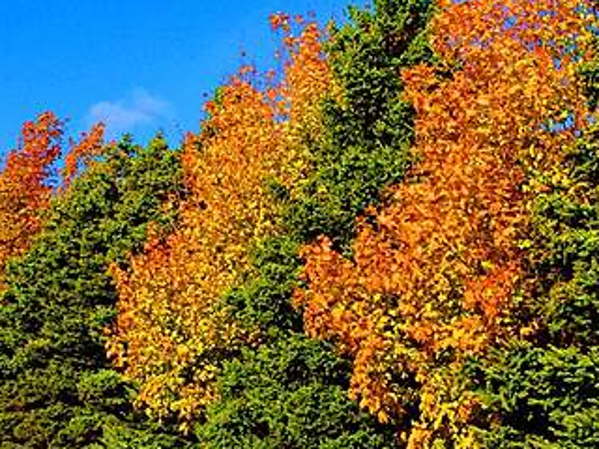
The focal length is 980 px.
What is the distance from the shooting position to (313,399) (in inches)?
647

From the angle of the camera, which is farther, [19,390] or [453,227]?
[19,390]

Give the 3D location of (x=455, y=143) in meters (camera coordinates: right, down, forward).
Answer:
(2.34, -1.22, 14.90)

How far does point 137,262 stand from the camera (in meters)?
23.2

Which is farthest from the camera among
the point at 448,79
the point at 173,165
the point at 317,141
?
the point at 173,165

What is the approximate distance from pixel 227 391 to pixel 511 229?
761cm

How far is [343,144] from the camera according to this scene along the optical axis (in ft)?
59.9

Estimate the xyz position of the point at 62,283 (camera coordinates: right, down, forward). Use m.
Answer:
(-6.75, 1.68, 27.74)

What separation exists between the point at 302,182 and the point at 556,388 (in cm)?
808

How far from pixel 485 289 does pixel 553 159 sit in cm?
207

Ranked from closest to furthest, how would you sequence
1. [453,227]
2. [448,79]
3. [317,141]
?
[453,227], [448,79], [317,141]

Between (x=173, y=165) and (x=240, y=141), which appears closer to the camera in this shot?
(x=240, y=141)

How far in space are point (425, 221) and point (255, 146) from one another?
26.3 feet

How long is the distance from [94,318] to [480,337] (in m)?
15.1

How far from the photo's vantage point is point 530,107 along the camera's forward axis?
1364 cm

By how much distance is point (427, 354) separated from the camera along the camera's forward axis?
46.7 feet

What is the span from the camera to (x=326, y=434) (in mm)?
16267

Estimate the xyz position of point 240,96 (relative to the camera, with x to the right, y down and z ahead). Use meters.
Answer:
(-1.41, -3.06, 23.46)

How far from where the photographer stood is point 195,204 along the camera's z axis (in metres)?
24.1

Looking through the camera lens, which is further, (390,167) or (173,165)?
(173,165)

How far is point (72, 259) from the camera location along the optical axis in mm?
27636

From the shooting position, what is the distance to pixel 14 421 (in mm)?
29751

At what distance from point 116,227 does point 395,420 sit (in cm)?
1230
